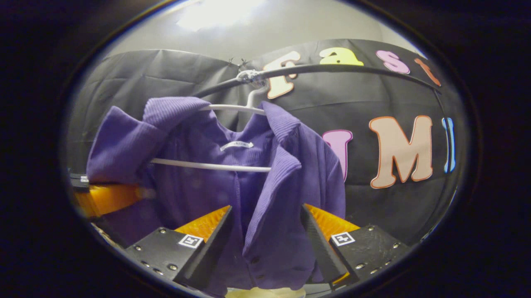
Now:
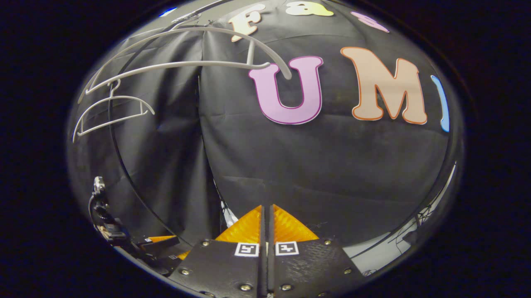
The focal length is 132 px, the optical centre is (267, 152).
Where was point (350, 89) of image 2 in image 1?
[371, 162]
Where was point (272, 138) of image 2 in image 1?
hidden
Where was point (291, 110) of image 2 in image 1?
hidden
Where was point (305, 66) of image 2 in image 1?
[337, 140]
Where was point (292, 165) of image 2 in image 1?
hidden
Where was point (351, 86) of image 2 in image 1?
[372, 159]
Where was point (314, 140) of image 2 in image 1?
hidden
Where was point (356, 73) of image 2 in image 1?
[379, 147]
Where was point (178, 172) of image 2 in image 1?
hidden
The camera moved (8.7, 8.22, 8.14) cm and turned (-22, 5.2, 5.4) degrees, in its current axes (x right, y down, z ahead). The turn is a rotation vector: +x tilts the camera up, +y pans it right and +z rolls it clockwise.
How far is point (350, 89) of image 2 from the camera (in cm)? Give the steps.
In image 1: (371, 162)
Lens distortion: too large to triangulate
Depth by eye: about 31.1 cm
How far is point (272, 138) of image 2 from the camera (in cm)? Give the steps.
In image 1: hidden, so can't triangulate
Depth by eye: about 51.0 cm
